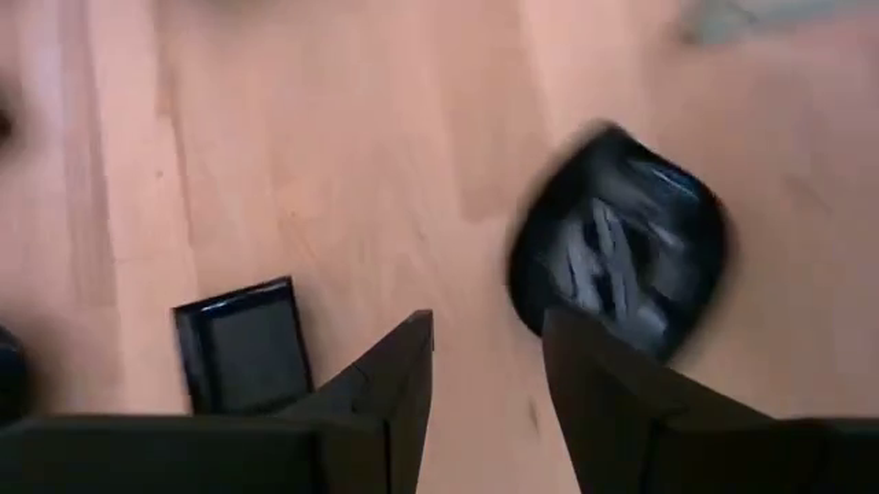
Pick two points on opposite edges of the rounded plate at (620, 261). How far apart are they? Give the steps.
Physical size ≈ 8.7 cm
Opposite edges: (533, 201), (703, 313)
Size in the image = √((703 − 533)² + (313 − 201)²) = 204 px
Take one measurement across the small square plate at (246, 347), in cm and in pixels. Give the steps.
Physical size ≈ 5.9 cm
Opposite edges: (183, 365), (302, 338)
Size in the image = √((302 − 183)² + (365 − 338)²) = 122 px
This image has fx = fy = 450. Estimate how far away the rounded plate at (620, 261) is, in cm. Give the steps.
Distance from the camera = focal length × physical size / size in the image = 450 × 8.7 / 204 = 19.2 cm
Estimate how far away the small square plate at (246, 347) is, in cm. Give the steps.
Distance from the camera = focal length × physical size / size in the image = 450 × 5.9 / 122 = 21.8 cm
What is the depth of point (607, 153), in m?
0.194
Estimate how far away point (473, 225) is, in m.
0.210
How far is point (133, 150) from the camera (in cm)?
23.8
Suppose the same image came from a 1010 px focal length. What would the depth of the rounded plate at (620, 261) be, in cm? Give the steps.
Distance from the camera = focal length × physical size / size in the image = 1010 × 8.7 / 204 = 43.1 cm
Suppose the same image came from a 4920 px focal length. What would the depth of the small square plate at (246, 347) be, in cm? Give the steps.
Distance from the camera = focal length × physical size / size in the image = 4920 × 5.9 / 122 = 237.9 cm
